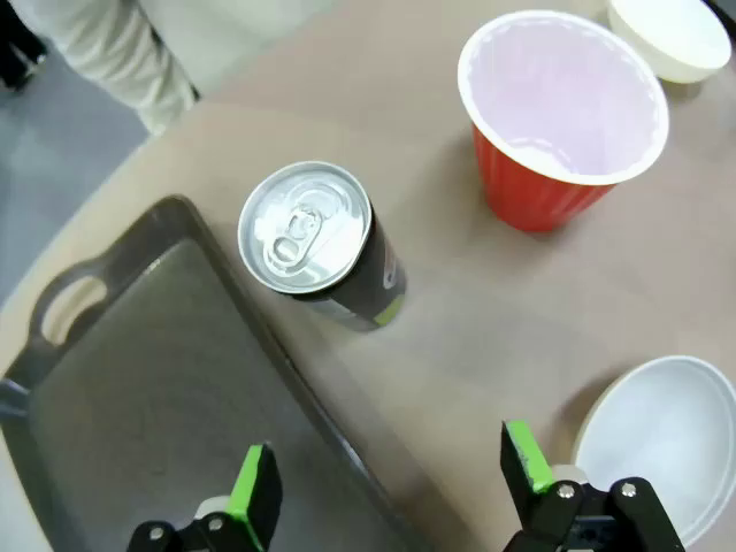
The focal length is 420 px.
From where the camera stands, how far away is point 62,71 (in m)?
1.452

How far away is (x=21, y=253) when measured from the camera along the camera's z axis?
1283mm

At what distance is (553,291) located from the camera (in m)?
0.237

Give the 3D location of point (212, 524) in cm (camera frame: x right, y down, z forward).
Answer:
(-3.6, 5.9, 8.6)

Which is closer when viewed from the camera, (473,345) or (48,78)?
(473,345)

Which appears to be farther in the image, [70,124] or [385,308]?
[70,124]

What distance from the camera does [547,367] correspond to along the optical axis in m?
0.229

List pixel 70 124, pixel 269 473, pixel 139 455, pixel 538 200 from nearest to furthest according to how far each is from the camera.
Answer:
pixel 269 473 < pixel 538 200 < pixel 139 455 < pixel 70 124

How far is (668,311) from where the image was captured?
9.05 inches

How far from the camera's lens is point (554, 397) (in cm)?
22.6

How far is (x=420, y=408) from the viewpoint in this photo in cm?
23.0

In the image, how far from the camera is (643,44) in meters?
0.221

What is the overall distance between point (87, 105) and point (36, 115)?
14.61 inches

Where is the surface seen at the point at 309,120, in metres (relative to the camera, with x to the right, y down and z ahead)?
(-0.034, -0.113, 0.269)

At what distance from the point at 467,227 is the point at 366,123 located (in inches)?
3.82

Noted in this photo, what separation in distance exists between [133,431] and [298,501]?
0.115 m

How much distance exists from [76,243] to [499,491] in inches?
13.34
